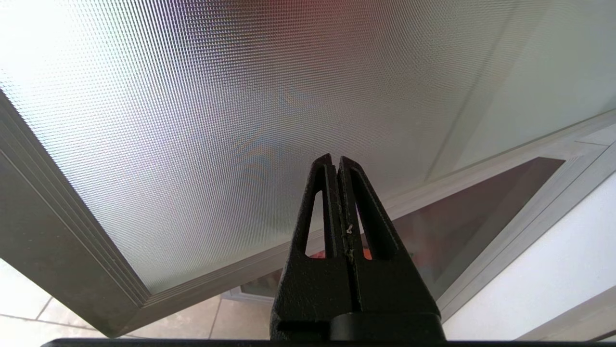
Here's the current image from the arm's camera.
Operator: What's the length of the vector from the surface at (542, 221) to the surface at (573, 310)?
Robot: 137mm
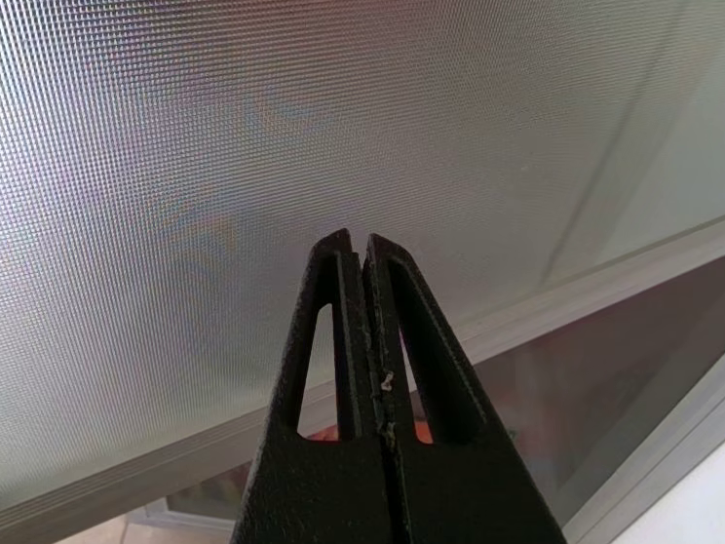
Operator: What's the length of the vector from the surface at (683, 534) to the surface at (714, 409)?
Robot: 179mm
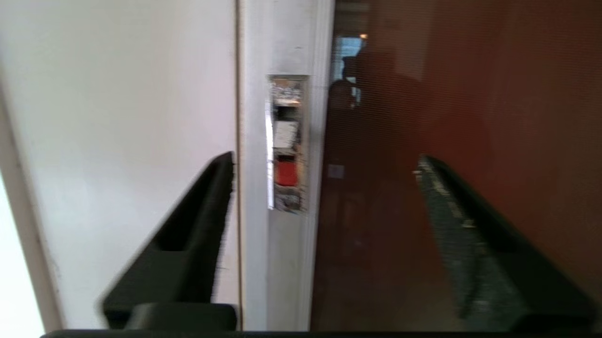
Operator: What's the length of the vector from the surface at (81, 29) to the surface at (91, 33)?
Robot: 10mm
